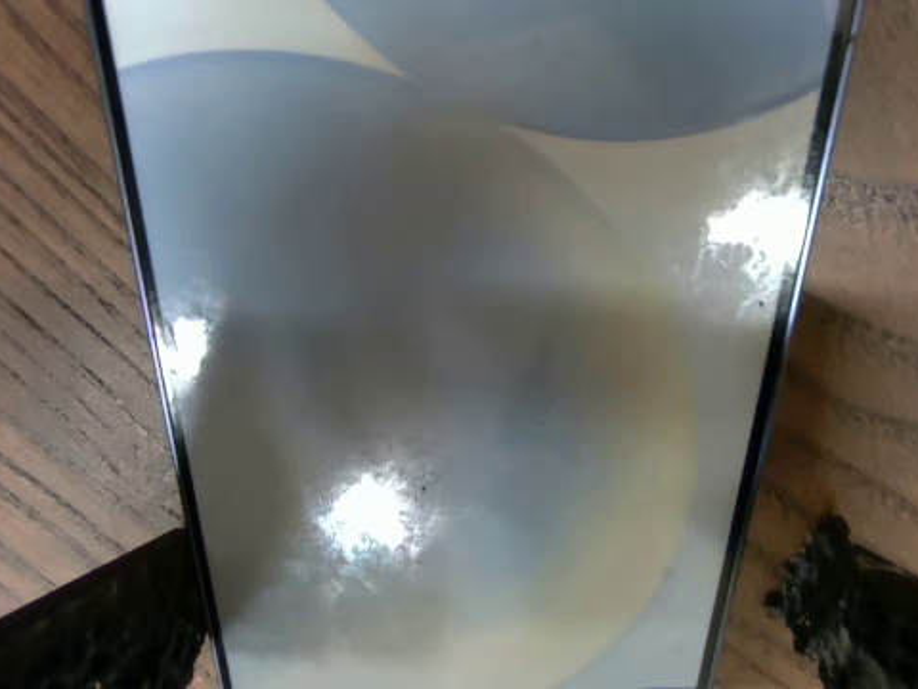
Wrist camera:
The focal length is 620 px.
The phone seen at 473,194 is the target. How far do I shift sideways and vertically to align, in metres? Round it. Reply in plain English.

Needs 0.00 m to the left and 0.06 m up to point at the phone seen at 473,194.

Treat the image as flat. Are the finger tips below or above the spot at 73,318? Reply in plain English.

The finger tips appear below the spot at 73,318 in the image.

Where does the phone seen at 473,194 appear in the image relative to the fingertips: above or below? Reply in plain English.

The phone seen at 473,194 appears above the fingertips in the image.

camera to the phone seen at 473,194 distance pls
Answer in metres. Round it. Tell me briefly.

It's 0.07 m away.

